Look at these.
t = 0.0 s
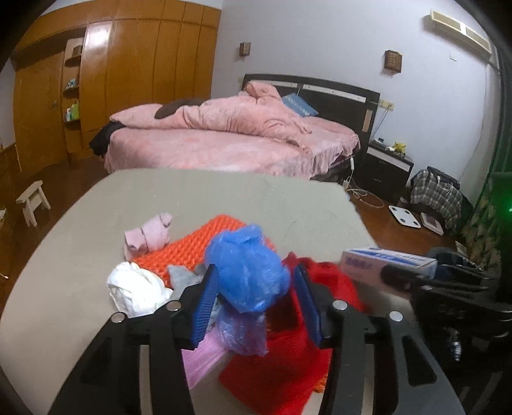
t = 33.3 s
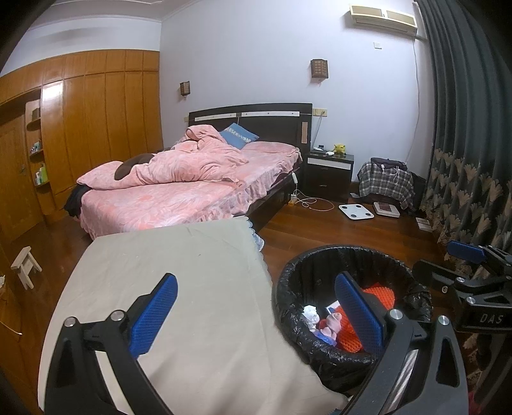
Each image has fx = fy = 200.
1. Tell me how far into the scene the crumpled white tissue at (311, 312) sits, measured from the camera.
43 cm
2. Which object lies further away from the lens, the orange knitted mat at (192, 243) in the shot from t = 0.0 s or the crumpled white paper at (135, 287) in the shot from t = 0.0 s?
the orange knitted mat
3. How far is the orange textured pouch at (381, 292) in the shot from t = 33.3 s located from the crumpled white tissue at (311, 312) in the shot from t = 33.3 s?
18 cm
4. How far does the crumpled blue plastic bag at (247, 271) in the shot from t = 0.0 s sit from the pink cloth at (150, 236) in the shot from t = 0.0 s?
13 cm
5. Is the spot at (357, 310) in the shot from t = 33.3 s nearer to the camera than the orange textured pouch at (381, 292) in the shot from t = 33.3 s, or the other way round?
the spot at (357, 310) in the shot from t = 33.3 s
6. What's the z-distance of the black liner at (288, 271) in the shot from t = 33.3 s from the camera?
39 cm
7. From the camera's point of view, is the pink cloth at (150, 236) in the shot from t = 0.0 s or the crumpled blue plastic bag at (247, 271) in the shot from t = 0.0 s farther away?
the pink cloth
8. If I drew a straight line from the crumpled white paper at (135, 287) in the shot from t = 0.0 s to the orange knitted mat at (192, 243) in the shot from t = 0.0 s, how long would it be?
10 cm
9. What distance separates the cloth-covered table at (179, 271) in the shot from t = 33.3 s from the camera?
43 cm
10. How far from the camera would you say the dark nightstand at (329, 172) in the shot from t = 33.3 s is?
185 cm
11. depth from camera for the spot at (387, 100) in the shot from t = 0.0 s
145 cm
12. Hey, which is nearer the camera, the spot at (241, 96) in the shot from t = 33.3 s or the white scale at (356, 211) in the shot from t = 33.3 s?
the white scale at (356, 211) in the shot from t = 33.3 s
